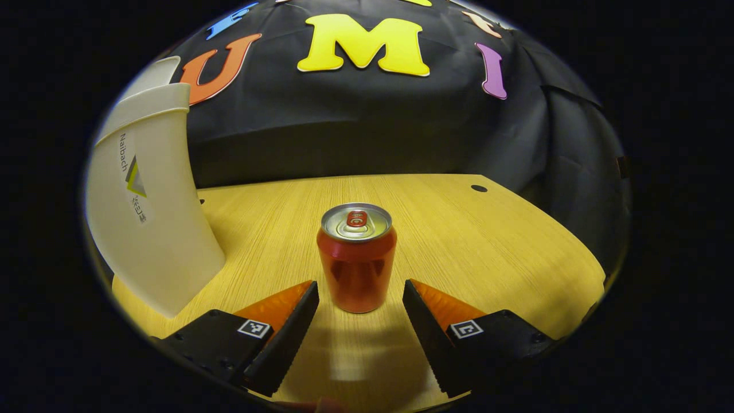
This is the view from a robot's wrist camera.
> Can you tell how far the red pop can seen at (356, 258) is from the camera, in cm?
12cm
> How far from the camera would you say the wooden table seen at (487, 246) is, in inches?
9in
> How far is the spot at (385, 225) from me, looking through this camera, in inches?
5in
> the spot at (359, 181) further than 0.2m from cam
Yes
